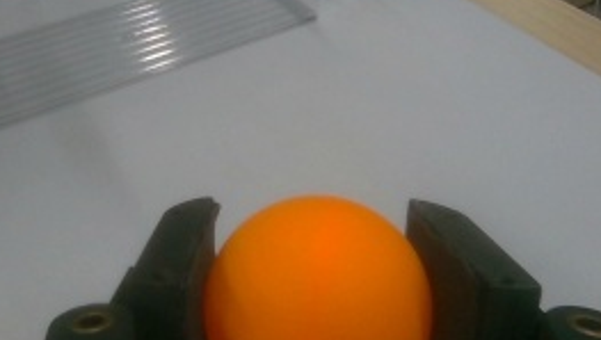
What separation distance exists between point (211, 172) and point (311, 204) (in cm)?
18.0

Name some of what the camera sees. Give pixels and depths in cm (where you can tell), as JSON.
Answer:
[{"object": "orange ball", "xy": [318, 306], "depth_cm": 7.2}, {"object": "long clear plastic tray", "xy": [90, 26]}]

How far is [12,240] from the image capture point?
22.2cm

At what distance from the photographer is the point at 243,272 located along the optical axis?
0.257ft

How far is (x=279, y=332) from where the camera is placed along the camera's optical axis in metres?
0.072

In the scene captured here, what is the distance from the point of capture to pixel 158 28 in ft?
1.119

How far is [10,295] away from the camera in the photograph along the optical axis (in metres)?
0.204

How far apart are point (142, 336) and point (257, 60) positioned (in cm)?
27.2

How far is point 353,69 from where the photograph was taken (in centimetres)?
32.2

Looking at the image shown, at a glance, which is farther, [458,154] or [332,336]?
[458,154]

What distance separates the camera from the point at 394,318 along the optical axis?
74 millimetres

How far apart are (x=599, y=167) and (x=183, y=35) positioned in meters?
0.261

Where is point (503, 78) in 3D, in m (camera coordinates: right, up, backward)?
(0.125, 0.056, -0.322)

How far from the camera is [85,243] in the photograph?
224mm

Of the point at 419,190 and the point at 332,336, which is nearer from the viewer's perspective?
the point at 332,336

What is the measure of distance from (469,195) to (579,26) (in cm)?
23.1

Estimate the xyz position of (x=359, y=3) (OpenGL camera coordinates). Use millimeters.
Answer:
(42, 122, -376)

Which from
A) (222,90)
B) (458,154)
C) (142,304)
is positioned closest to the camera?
(142,304)
